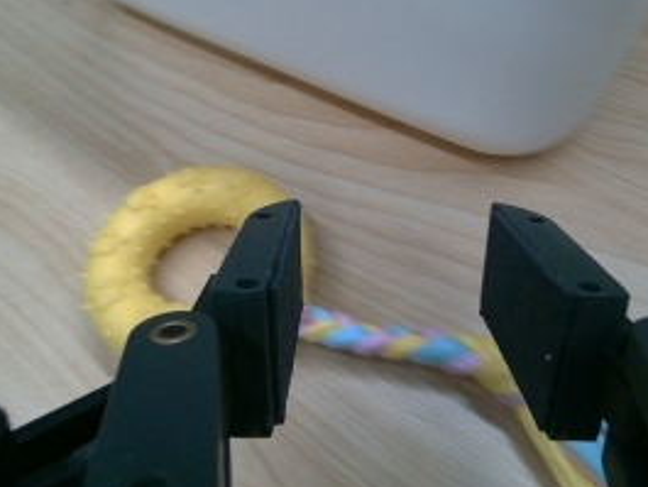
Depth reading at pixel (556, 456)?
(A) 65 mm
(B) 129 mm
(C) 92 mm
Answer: (B)
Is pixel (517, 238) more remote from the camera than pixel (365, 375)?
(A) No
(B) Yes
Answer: (A)
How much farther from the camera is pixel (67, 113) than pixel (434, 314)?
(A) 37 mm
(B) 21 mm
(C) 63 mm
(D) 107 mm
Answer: (C)
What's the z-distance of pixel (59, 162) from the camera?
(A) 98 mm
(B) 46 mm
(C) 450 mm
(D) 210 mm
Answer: (D)
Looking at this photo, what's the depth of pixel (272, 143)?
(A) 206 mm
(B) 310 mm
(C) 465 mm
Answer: (A)
